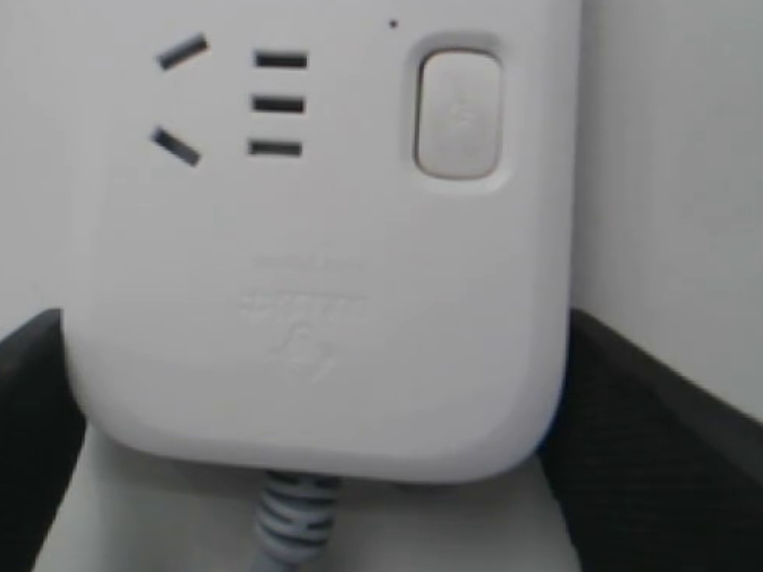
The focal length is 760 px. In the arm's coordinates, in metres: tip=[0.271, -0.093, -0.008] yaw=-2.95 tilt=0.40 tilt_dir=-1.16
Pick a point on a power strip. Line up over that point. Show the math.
Power strip: at (327, 245)
Going straight down, the gripper lands at: (319, 396)
Error right in the picture ≈ 0.003 m
Error up in the picture ≈ 0.024 m
Picture right, in the arm's axes = (cos(yaw), sin(yaw)) = (cos(-2.95), sin(-2.95)) = (-0.982, -0.190)
Picture up, in the arm's axes = (-sin(yaw), cos(yaw)) = (0.190, -0.982)
Move = error right × picture right + error up × picture up = 0.003 × (-0.982, -0.190) + 0.024 × (0.190, -0.982) = (0.002, -0.024) m
New position = tip + move = (0.271, -0.093) + (0.002, -0.024) = (0.273, -0.117) m
Length of the move = √(0.002² + (-0.024)²) = 0.024 m
Lined up to begin with (within 0.02 m)? 0.024 ≥ 0.02, so no
